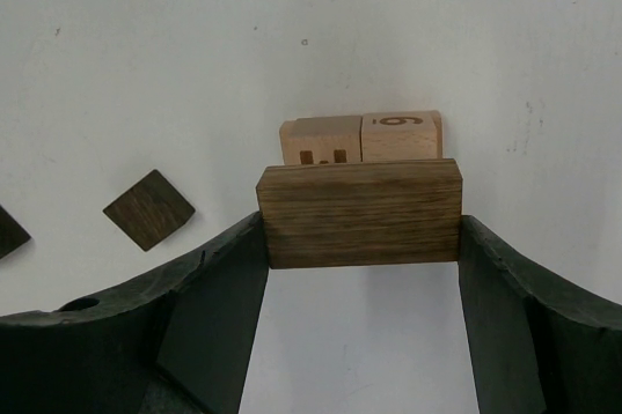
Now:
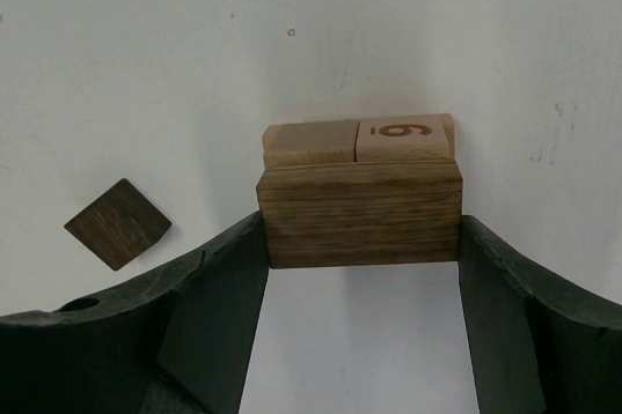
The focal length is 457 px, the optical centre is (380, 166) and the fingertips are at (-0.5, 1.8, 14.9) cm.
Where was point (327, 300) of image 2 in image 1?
[329, 291]
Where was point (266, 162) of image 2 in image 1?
[285, 152]
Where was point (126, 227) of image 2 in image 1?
[157, 210]
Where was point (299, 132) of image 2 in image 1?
[311, 126]
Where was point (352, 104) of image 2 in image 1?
[356, 102]
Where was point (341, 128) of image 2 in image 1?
[346, 122]
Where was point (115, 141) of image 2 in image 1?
[149, 136]
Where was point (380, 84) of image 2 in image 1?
[380, 85]
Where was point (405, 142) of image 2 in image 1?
[401, 129]
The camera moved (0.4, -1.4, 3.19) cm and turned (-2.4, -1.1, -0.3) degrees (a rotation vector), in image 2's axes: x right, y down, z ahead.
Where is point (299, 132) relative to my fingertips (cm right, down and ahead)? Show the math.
Same point in image 1: (311, 126)
Lens distortion: small
With the camera's turn undone = (311, 126) rotated by (2.4, 1.1, 0.3) degrees = (320, 106)
Disparity in y = 106 - 132 = -26 px
Pixels from centre = 106 - 166 = -60 px
Depth = (focal length · move down - pixels from centre · move ahead) / disparity = (457 · (-1.4) - (-60) · 3.19) / (-26) = (-639.8 - (-191.4)) / (-26) = -448.4 / (-26) = 17.2 cm
Right of the camera = (x - centre x) · depth / focal length = (299 - 380) · 17.2 / 457 = -3.0 cm
Down from the camera = (y - centre y) · depth / focal length = (132 - 166) · 17.2 / 457 = -1.3 cm
Offset = (right, down, depth) - fingertips = (-3.0, -1.3, 17.2) - (-0.5, 1.8, 14.9) = (-2.5, -3.1, 2.3) cm
If I closed now, would that point be between the fingertips? no
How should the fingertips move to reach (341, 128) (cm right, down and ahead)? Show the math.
Same point in image 1: (346, 122)
Lens distortion: small
With the camera's turn undone = (346, 122) rotated by (2.4, 1.1, 0.3) degrees = (355, 103)
Disparity in y = 103 - 128 = -25 px
Pixels from centre = 103 - 166 = -63 px
Depth = (focal length · move down - pixels from centre · move ahead) / disparity = (457 · (-1.4) - (-63) · 3.19) / (-25) = (-639.8 - (-200.97)) / (-25) = -438.83 / (-25) = 17.6 cm
Right of the camera = (x - centre x) · depth / focal length = (341 - 380) · 17.6 / 457 = -1.5 cm
Down from the camera = (y - centre y) · depth / focal length = (128 - 166) · 17.6 / 457 = -1.5 cm
Offset = (right, down, depth) - fingertips = (-1.5, -1.5, 17.6) - (-0.5, 1.8, 14.9) = (-1.0, -3.3, 2.7) cm
If I closed now, would that point be between the fingertips? no
